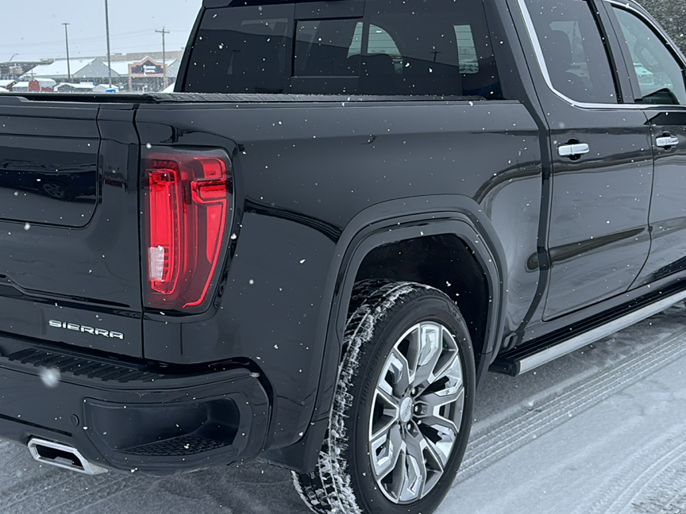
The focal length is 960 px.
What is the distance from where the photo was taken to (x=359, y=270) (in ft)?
11.0

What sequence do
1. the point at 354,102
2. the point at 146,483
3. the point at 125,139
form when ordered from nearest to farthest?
1. the point at 125,139
2. the point at 354,102
3. the point at 146,483

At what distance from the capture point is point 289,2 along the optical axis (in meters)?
4.49

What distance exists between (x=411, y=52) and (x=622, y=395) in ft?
6.59

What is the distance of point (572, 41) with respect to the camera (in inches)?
175

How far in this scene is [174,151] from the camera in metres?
2.45

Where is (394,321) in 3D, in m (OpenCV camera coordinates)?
(0.16, 0.21, 3.10)

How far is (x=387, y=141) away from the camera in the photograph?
3.08 metres

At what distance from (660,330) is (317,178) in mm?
4075

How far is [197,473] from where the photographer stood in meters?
3.79

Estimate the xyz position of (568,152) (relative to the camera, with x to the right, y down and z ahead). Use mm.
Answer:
(926, -429, 4013)

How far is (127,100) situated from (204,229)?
1.36 feet

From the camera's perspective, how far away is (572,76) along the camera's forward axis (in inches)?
169

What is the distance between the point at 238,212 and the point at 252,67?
227 cm

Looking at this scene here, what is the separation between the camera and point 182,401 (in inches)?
98.3

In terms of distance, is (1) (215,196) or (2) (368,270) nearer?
(1) (215,196)

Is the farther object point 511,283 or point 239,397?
point 511,283

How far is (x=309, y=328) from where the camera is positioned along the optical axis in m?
2.79

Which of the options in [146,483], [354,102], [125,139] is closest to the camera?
[125,139]

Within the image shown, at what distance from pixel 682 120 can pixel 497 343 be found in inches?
79.0

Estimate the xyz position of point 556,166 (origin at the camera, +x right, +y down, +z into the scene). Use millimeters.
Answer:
(858, -367, 3938)

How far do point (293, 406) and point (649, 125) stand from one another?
2.73 m
